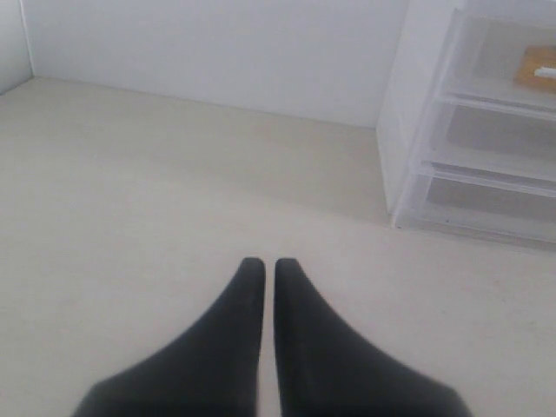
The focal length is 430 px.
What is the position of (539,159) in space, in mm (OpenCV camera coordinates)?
(247, -28, 406)

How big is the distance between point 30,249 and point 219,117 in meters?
0.325

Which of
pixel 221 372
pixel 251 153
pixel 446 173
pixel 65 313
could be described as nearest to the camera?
pixel 221 372

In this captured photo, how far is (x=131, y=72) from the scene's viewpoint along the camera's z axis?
638 millimetres

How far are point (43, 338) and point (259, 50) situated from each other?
43.5 cm

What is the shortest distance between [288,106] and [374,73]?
12.9 cm

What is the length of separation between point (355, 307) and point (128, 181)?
0.272 m

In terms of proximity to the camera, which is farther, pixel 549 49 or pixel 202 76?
pixel 202 76

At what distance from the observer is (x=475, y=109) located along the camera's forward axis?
1.258 ft

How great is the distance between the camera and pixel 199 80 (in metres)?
0.627

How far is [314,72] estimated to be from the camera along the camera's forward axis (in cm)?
59.4

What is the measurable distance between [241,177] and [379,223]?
16.2 cm

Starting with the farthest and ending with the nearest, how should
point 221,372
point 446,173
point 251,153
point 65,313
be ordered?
point 251,153 > point 446,173 > point 65,313 > point 221,372

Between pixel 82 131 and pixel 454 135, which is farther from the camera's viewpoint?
pixel 82 131

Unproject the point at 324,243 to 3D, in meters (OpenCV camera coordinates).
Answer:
(0.046, 0.052, 0.410)

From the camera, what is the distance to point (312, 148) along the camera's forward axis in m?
0.572

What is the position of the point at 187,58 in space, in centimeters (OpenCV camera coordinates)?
(-12.7, -18.6, 61.1)

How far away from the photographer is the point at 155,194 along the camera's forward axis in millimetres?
446

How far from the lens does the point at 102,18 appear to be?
1.966 ft

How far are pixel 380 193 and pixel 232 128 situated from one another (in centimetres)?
22.5

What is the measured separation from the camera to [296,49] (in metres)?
0.580

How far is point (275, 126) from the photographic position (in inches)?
24.24

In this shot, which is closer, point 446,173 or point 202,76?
point 446,173
